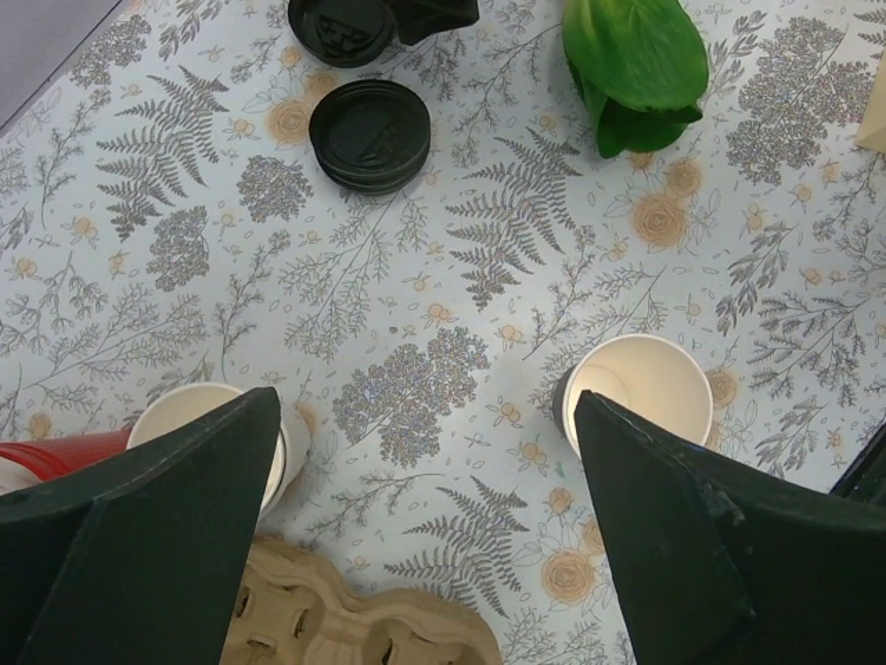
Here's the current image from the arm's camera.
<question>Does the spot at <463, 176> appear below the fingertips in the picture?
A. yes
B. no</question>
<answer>B.</answer>
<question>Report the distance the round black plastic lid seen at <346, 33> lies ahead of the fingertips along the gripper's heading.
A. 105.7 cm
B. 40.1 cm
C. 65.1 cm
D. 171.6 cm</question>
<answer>B.</answer>
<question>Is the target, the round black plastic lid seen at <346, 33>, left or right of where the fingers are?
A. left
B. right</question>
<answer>A.</answer>
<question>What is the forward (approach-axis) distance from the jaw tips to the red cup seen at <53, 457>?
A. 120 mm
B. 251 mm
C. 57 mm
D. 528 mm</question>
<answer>C.</answer>
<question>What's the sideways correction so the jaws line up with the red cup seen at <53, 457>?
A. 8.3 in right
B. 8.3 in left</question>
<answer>B.</answer>
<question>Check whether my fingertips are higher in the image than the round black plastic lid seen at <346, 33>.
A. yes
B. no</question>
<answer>B.</answer>
